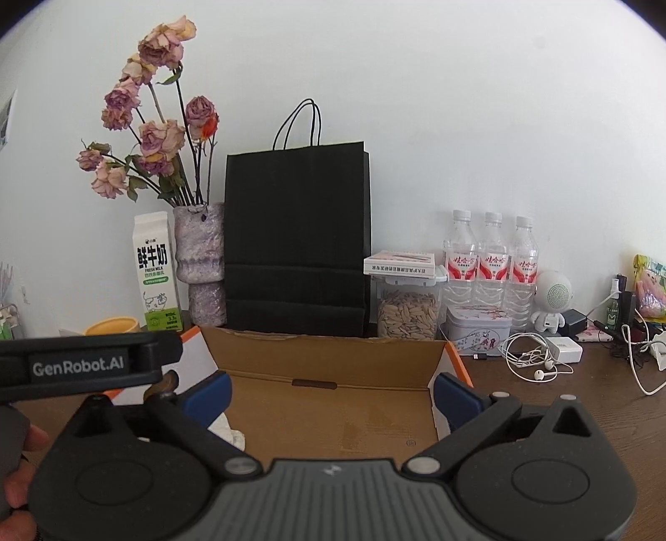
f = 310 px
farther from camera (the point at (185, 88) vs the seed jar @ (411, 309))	The point at (185, 88)
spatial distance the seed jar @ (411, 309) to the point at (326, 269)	149 mm
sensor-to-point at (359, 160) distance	455 mm
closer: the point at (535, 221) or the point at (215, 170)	The point at (535, 221)
